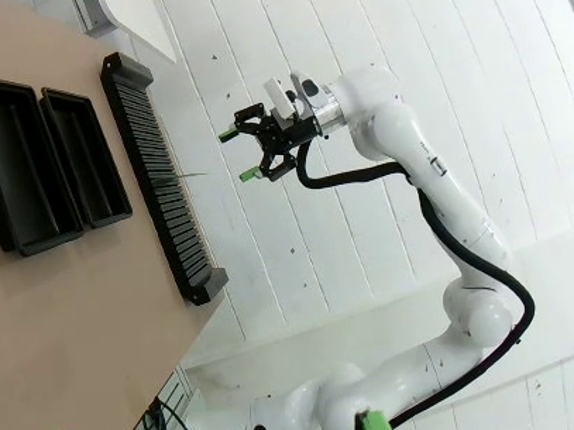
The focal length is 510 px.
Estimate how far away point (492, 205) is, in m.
1.92
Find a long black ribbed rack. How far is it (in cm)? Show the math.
Location: (126, 76)
Edge pixels: (117, 54), (209, 301)
Span in pixels = √((209 - 117)² + (301 - 54)²) = 264 px
Actual span ≈ 47.2 cm
Depth = focal length × actual span / span in pixels = 510 × 47.2 / 264 = 91.2 cm
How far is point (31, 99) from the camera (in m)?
0.53
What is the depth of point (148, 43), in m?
1.31
